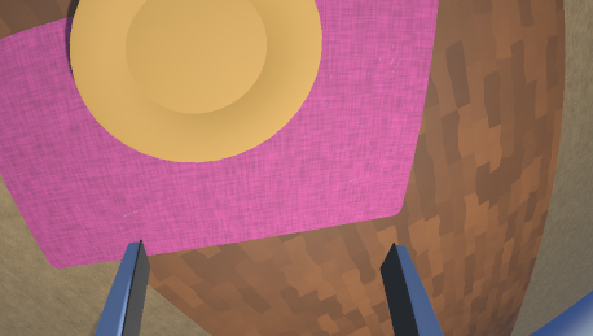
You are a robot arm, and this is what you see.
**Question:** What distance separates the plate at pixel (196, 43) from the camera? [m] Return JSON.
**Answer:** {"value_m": 0.269}

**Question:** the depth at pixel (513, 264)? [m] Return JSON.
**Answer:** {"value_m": 0.625}

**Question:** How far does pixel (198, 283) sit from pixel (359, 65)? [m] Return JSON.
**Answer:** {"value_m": 0.310}

